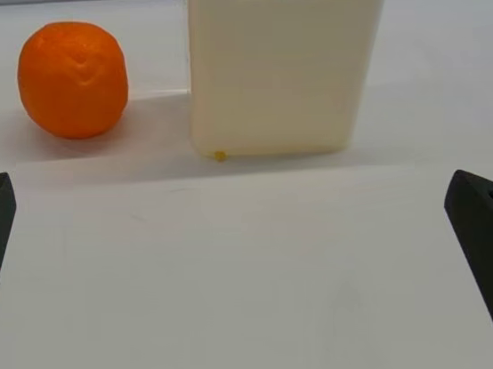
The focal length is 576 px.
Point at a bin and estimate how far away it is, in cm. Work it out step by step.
Position in the image: (280, 42)
Edge pixels: (188, 44), (375, 32)
Apparent span = √((375 - 188)² + (44 - 32)²) = 187 px
True span ≈ 10.9 cm
Depth = focal length × true span / apparent span = 576 × 10.9 / 187 = 33.6 cm
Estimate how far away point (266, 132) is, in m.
0.375
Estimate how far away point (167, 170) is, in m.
0.378
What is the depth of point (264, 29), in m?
0.327
